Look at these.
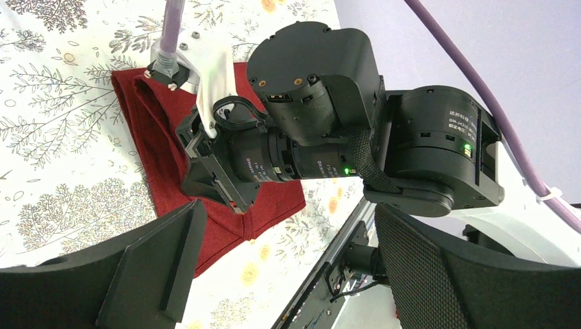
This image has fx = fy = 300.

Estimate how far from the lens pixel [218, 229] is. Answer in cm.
Approximately 39.1 cm.
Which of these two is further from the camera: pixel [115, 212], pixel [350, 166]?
Pixel [115, 212].
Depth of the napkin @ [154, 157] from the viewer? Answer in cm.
Approximately 32.2 cm.
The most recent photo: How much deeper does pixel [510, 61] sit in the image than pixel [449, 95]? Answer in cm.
Approximately 40.5 cm.
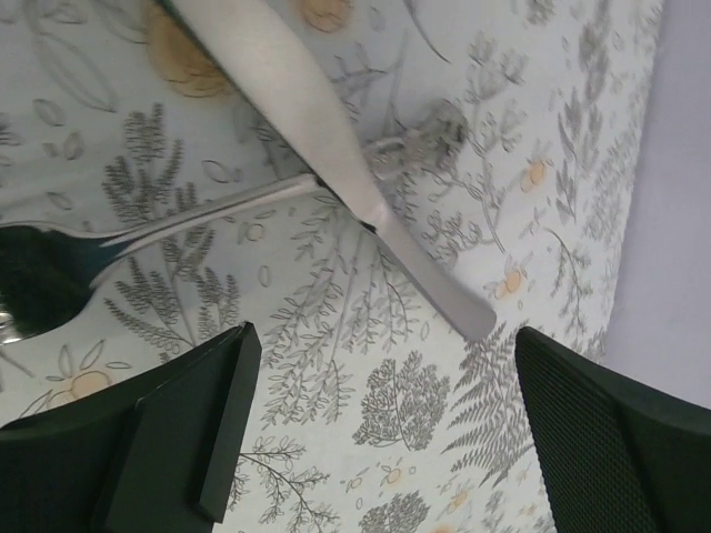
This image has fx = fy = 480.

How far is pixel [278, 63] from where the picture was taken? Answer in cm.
Approximately 12.9 cm.
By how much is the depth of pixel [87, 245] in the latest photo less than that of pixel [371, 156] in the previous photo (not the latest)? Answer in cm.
6.6 cm.
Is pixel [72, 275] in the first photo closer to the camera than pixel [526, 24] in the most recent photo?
Yes.
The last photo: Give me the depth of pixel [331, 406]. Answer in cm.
Approximately 20.7 cm.
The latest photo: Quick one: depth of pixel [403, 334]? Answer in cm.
Approximately 21.6 cm.
